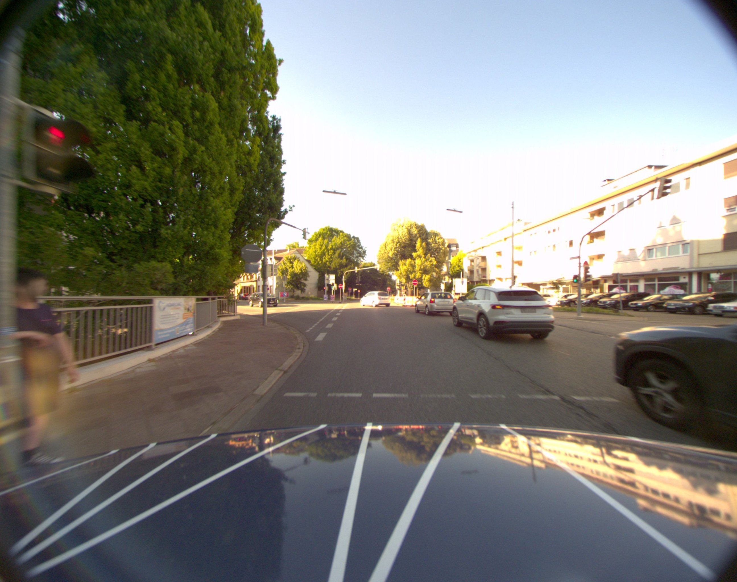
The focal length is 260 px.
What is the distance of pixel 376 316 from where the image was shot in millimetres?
17820

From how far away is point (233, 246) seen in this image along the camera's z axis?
13244 millimetres

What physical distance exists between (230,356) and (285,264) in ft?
171

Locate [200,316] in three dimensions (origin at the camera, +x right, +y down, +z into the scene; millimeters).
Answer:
(-5526, 723, 8431)

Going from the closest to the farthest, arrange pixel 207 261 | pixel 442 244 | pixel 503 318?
pixel 503 318 < pixel 207 261 < pixel 442 244

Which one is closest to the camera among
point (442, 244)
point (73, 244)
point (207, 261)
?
point (73, 244)

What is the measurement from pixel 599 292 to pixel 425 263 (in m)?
26.2

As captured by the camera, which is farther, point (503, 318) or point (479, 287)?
point (479, 287)

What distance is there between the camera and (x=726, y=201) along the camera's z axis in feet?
65.1

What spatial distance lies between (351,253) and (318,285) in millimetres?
18446

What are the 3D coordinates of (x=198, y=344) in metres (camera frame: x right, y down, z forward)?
(-5.09, 1.49, 7.68)

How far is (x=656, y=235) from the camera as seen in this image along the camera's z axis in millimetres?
24561

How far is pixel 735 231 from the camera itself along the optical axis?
19.3 metres

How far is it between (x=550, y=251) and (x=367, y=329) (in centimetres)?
3996

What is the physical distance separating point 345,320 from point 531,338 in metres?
9.89

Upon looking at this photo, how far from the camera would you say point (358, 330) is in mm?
10888

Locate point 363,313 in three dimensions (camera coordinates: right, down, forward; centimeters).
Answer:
(-44, 143, 1850)

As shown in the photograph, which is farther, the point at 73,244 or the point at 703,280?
the point at 703,280

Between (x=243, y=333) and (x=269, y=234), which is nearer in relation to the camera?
(x=243, y=333)

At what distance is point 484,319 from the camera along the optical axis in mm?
7458

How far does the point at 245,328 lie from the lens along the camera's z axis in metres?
11.6

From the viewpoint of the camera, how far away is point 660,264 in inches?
952

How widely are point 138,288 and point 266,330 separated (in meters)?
5.35
